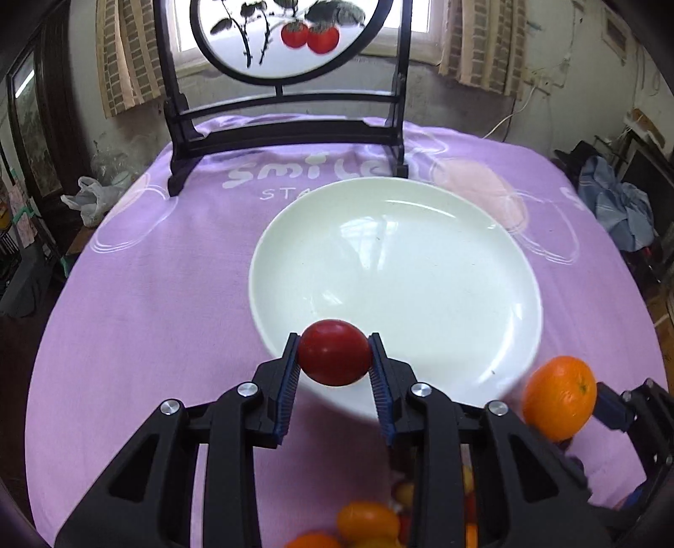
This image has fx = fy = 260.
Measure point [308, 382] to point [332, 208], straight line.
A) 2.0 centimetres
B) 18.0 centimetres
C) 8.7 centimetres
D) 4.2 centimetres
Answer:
B
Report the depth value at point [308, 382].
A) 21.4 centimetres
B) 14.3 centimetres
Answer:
B
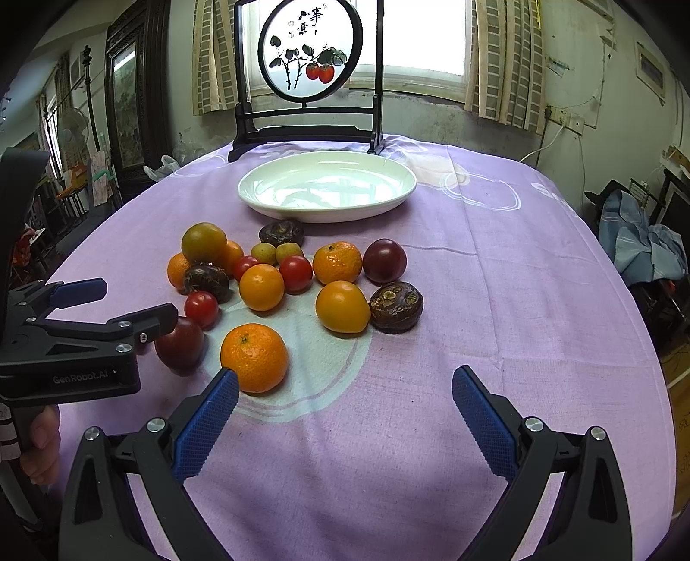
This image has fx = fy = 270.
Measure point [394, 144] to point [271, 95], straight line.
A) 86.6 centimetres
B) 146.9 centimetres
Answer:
A
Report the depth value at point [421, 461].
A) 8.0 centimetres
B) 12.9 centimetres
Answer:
B
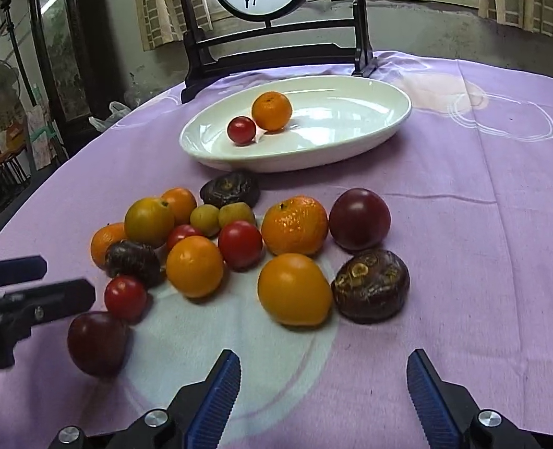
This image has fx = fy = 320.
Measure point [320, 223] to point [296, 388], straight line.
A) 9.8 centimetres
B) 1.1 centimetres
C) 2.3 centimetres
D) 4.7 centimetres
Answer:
A
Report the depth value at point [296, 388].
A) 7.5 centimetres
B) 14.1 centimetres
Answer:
B
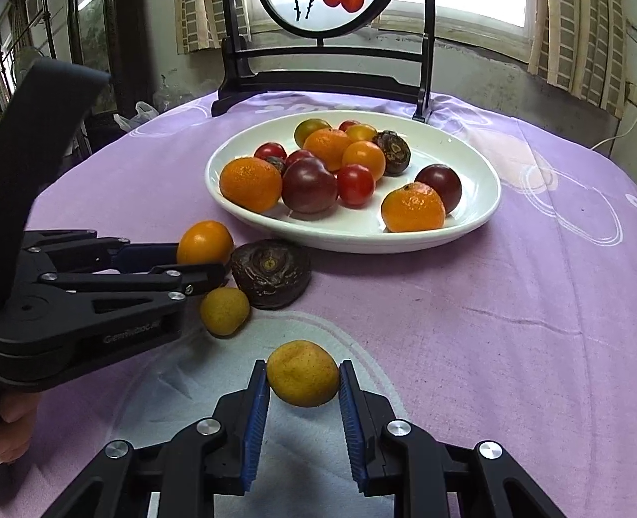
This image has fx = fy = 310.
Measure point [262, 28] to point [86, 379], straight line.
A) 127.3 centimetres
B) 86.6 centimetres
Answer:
A
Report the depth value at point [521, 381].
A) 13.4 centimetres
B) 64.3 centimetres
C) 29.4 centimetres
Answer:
A
